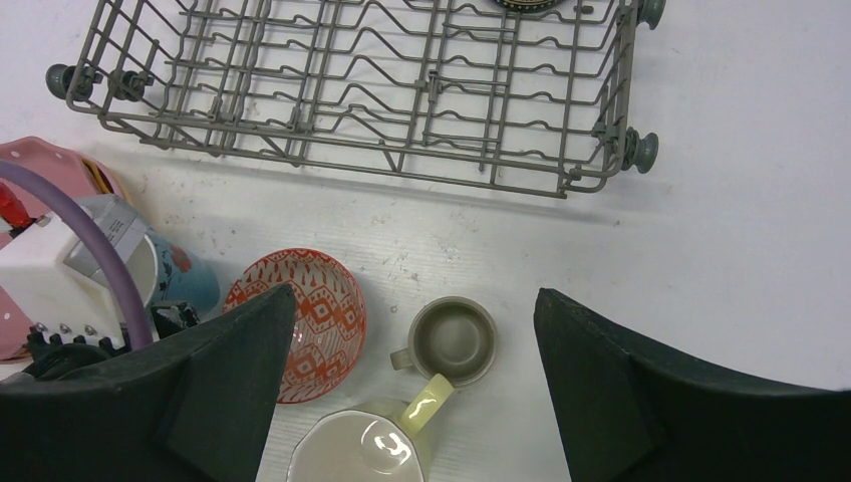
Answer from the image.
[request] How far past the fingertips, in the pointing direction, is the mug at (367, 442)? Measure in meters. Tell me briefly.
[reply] Approximately 0.008m.
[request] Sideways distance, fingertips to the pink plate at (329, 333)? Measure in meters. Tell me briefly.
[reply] Close to 0.076m to the left.
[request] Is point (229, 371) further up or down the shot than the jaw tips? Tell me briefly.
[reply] Point (229, 371) is further down in the shot.
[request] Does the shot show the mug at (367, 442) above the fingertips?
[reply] No.
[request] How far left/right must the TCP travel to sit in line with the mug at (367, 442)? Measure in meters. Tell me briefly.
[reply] Close to 0.036m to the left.
